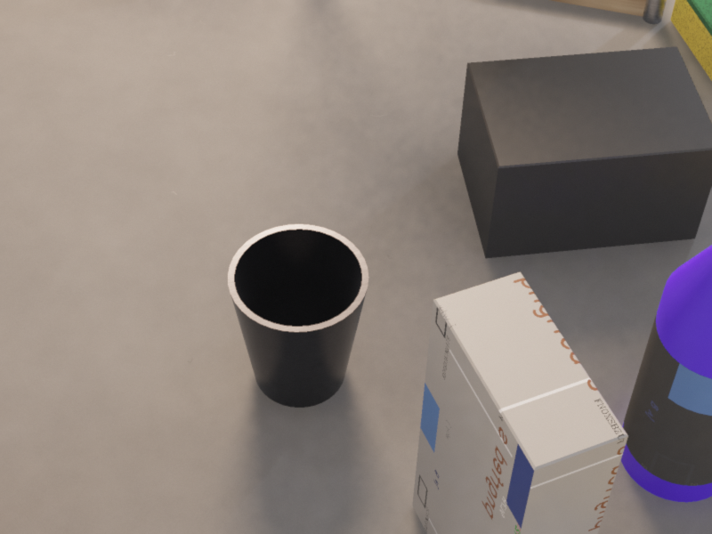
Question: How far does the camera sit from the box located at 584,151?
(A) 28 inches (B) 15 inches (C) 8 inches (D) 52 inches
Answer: A

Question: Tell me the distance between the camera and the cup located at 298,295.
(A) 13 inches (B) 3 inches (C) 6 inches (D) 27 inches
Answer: D

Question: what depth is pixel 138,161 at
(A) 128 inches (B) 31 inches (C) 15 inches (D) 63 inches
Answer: B

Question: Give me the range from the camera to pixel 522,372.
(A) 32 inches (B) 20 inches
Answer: B

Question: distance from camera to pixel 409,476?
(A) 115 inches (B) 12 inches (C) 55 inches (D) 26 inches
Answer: D

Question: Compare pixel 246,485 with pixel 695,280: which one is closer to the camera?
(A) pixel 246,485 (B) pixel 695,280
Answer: B

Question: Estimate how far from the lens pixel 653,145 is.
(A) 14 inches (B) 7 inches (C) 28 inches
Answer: C

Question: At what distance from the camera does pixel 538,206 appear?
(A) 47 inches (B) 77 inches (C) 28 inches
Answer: C

